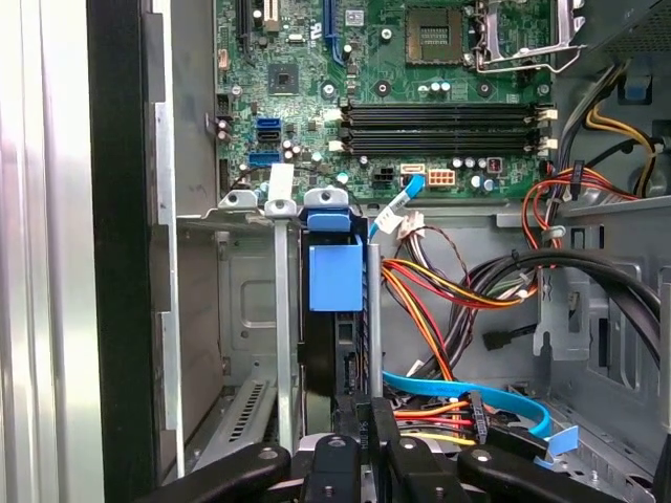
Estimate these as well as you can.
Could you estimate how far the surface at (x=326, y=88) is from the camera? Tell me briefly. 0.299 meters from the camera.
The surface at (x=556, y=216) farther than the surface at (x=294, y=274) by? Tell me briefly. 0.125 meters farther.
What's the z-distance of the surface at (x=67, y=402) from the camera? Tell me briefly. Depth: 0.325 meters.
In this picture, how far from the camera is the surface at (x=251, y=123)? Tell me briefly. The surface at (x=251, y=123) sits about 0.299 meters away.
